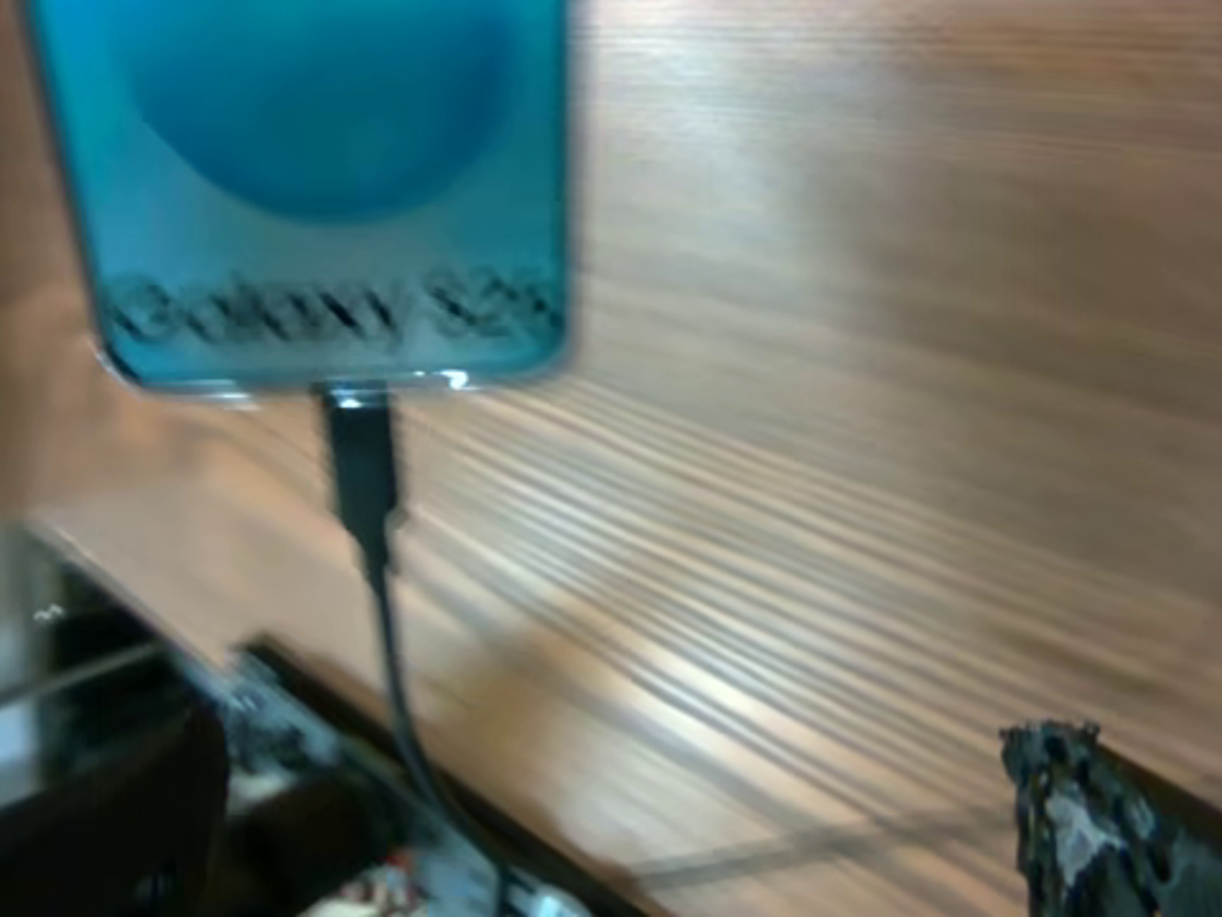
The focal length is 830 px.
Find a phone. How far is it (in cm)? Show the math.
Pixel: (311, 143)
Edge pixels: (70, 197), (568, 197)
Size in the image = 568 − 70 = 498 px
True size ≈ 6.7 cm
Depth = focal length × true size / size in the image = 830 × 6.7 / 498 = 11.2 cm
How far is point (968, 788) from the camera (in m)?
0.27
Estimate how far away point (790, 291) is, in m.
0.27
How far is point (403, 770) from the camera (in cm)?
42.4
